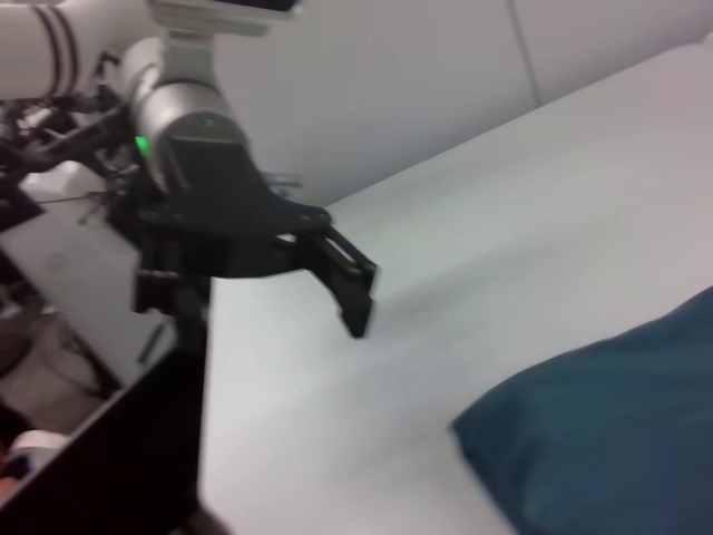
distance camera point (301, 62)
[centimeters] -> Looks like 75.5 cm.
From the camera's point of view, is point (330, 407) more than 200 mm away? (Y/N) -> Y.
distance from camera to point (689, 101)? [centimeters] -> Looks like 63.6 cm.
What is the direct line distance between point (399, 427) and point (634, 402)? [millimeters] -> Estimated: 135 mm.
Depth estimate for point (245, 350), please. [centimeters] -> Close to 56.9 cm.
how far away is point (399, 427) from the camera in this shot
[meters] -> I'd estimate 0.410 m.
